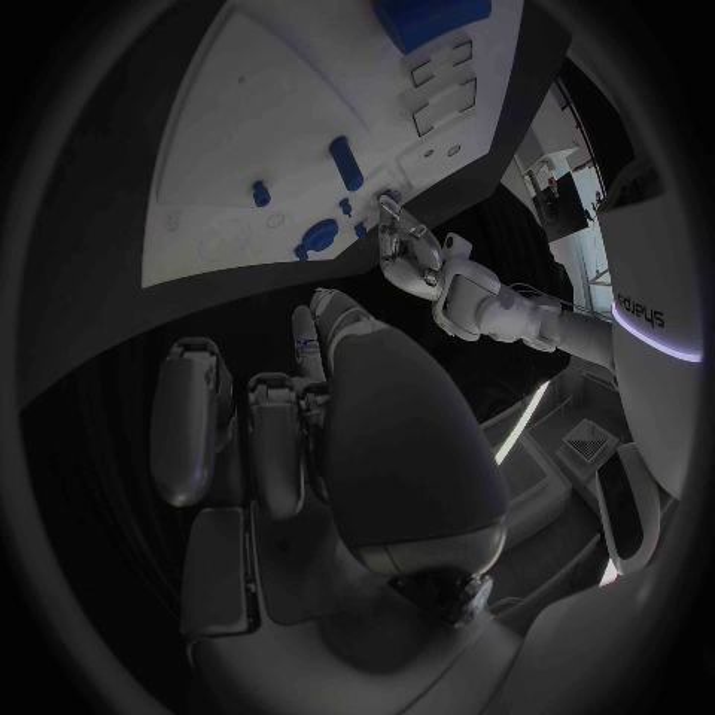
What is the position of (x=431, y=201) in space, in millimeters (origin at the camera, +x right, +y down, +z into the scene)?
(190, -300, 405)

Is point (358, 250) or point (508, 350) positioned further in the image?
point (508, 350)

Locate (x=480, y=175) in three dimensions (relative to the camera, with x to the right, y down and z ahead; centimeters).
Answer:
(29.7, -33.9, 33.4)

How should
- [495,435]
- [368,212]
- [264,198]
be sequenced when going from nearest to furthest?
[264,198], [368,212], [495,435]

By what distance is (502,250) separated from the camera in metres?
1.005

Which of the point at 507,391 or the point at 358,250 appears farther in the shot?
the point at 507,391

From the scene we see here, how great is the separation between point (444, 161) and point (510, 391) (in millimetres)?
1311

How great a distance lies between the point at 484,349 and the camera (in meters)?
1.043

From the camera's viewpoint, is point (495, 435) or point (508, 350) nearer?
point (508, 350)

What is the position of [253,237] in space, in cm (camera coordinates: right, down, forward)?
(-12.4, -12.1, 21.8)

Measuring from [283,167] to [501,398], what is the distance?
146.5cm

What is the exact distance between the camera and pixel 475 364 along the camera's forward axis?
1.070m

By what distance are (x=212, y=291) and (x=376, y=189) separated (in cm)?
28.0

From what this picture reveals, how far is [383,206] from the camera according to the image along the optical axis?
0.895ft

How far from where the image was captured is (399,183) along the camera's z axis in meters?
0.261

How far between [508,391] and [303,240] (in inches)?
55.34

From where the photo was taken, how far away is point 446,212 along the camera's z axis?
527 mm

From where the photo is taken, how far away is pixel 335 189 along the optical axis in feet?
0.721

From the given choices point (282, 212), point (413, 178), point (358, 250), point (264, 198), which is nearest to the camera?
point (264, 198)

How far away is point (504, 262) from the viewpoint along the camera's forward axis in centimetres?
101.8

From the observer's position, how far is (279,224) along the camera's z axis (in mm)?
225

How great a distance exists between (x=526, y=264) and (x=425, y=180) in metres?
1.290

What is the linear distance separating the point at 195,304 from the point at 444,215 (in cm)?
70.4
